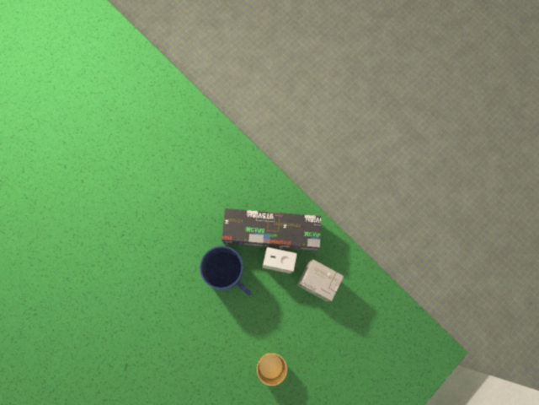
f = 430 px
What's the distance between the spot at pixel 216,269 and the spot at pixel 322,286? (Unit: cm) 23.4 centimeters
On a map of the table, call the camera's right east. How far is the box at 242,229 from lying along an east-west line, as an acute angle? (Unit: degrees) 4 degrees
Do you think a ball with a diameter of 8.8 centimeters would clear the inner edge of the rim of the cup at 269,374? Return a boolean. False
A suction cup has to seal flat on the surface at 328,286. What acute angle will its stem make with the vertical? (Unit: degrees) 0 degrees
